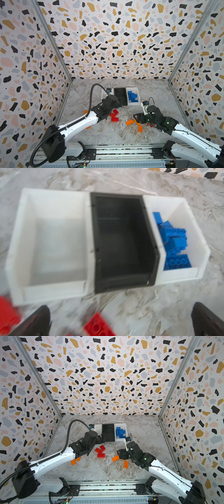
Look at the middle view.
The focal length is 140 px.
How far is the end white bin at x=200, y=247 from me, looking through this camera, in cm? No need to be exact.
32 centimeters

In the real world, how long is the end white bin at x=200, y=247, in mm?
184 millimeters

